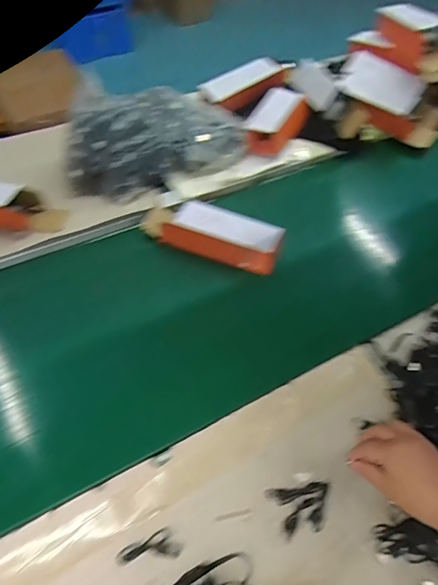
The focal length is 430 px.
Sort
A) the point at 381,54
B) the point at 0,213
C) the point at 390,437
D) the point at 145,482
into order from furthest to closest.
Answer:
the point at 381,54 > the point at 0,213 > the point at 145,482 > the point at 390,437

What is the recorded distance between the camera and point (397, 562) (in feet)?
1.577

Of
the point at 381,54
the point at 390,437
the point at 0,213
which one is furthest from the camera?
the point at 381,54

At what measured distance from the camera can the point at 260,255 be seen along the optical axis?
27.78 inches

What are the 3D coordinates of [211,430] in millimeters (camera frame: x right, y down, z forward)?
(-9, 177, 556)

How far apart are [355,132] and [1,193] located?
69.7 centimetres

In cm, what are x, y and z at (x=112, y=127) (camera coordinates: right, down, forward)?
(-18.6, -28.9, 77.5)

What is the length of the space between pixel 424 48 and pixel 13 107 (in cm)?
149.4

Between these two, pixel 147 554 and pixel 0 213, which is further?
pixel 0 213

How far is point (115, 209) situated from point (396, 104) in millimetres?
669

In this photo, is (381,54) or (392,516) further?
(381,54)

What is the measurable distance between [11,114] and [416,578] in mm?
1925

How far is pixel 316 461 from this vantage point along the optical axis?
55.2 centimetres

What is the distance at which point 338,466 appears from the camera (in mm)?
551

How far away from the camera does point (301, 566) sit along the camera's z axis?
47.9cm

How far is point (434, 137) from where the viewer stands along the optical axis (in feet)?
2.995

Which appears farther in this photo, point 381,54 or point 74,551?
point 381,54

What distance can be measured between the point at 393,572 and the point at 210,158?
71.2cm

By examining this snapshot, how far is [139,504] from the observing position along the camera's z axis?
0.508 meters

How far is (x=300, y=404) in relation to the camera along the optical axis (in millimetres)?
591

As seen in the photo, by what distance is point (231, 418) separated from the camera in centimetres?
56.6

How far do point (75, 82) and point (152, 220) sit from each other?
123.8 centimetres

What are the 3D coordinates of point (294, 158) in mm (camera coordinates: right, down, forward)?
(157, -277, 893)
